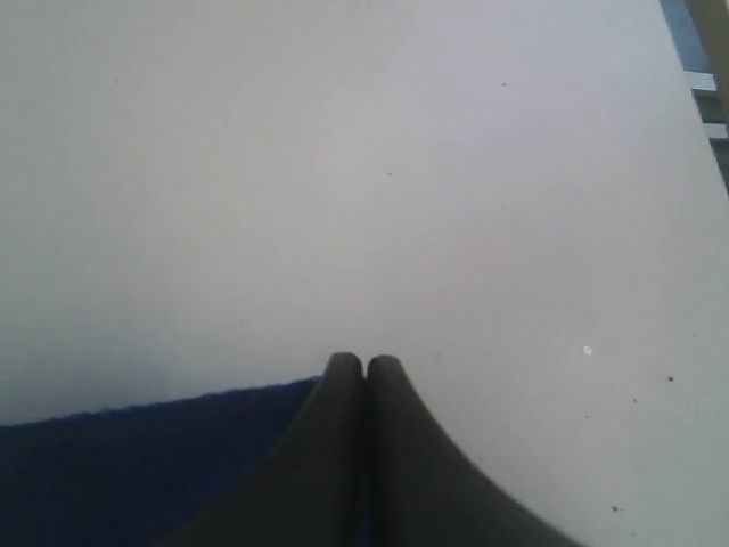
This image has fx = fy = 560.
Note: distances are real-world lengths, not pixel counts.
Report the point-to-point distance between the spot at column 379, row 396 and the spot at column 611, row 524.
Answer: 14.1cm
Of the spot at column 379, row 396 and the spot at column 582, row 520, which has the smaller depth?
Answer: the spot at column 379, row 396
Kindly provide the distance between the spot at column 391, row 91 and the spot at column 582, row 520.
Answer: 17.0cm
